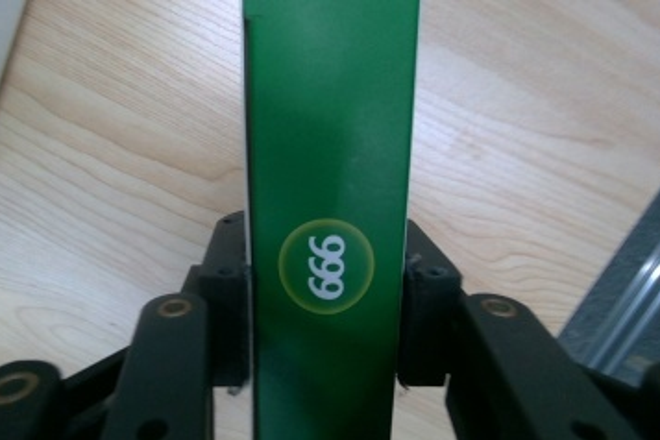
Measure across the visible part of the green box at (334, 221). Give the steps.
Physical span ≈ 2.9 cm
Endpoints: (250, 221), (403, 221)
Apparent span = 403 - 250 = 153 px
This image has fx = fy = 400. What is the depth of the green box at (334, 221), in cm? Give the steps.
Distance from the camera = focal length × physical span / apparent span = 400 × 2.9 / 153 = 7.6 cm
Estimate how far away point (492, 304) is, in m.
0.07
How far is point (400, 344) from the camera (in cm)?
8.2
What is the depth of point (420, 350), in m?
0.08
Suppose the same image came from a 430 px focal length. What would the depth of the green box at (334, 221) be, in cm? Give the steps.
Distance from the camera = focal length × physical span / apparent span = 430 × 2.9 / 153 = 8.2 cm
